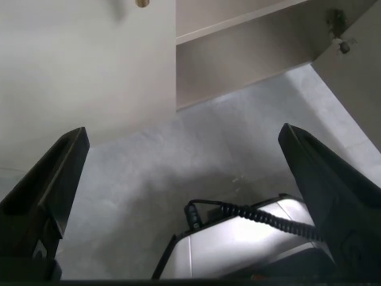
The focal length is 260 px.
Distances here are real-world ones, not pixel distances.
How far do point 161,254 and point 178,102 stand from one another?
15.56 inches

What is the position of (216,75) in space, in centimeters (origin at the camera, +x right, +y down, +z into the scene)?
(5.9, -16.3, 63.1)

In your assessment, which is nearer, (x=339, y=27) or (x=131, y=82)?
(x=131, y=82)

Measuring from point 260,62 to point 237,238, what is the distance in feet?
1.361

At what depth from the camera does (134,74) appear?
0.351 meters

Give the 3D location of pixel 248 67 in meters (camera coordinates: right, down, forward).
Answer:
(0.138, -0.181, 0.640)

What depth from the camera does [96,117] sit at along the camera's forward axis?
44.2 cm

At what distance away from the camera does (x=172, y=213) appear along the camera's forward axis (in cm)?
69.1

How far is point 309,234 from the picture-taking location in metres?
0.468

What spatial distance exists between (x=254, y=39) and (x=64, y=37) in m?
0.525

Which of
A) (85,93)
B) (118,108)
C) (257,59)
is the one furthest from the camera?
(257,59)

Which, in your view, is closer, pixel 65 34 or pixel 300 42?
pixel 65 34

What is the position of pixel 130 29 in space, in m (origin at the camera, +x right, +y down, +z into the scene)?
(-0.062, -0.116, 0.259)

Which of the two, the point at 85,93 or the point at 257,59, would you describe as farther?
the point at 257,59

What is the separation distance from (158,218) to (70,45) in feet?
1.751

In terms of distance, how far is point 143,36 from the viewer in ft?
0.918

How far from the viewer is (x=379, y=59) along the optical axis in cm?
50.2

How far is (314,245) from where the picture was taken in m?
0.469

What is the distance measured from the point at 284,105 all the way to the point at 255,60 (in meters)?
0.183

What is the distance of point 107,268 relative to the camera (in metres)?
0.653

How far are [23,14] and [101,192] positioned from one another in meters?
0.563

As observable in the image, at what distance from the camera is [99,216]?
67.4 centimetres

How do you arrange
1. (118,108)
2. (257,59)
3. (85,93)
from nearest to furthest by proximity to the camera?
(85,93) → (118,108) → (257,59)
